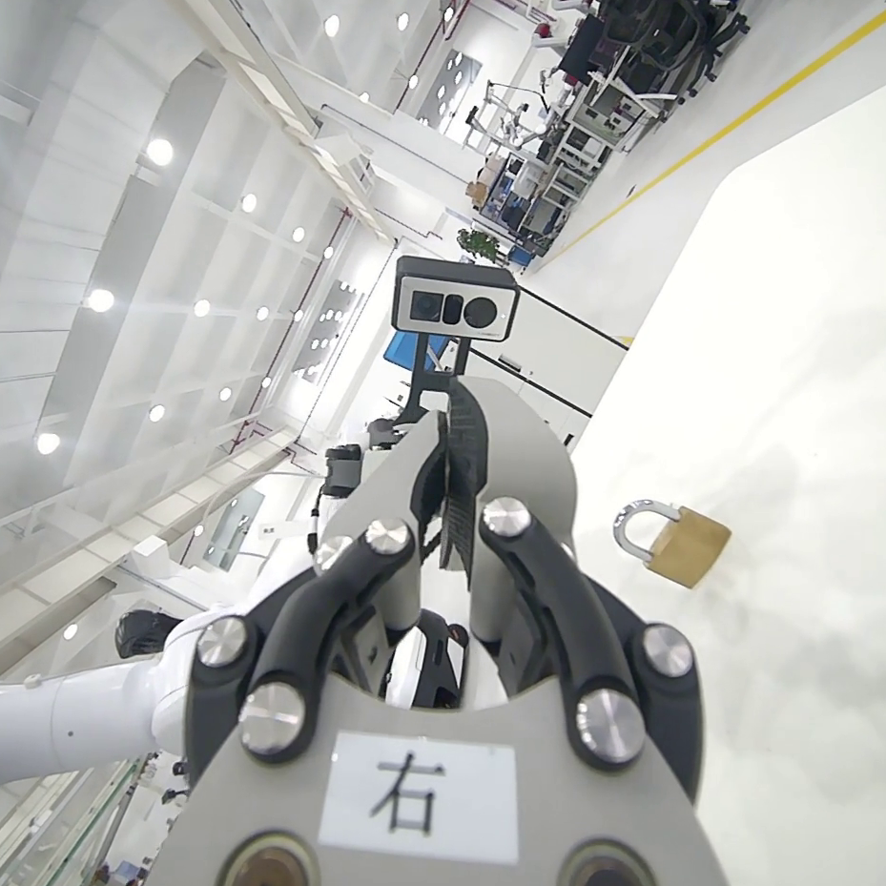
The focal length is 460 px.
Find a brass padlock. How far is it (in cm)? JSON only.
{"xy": [688, 546], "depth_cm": 27.0}
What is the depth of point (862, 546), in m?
0.19
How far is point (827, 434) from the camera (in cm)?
23.5
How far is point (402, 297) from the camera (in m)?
0.24
